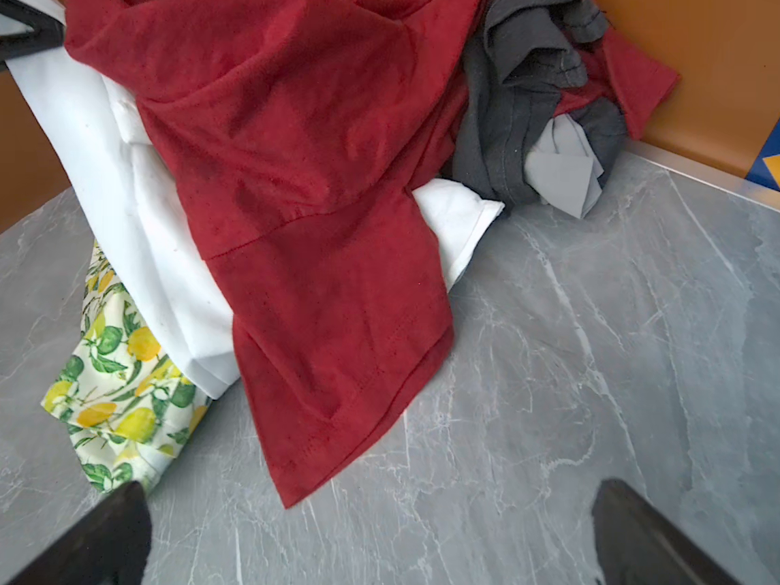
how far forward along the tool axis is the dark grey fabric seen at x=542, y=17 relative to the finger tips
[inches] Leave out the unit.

11.8

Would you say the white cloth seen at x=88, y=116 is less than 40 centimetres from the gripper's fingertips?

yes

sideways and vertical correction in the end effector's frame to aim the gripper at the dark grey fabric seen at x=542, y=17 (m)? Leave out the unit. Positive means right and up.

+0.128, +0.074

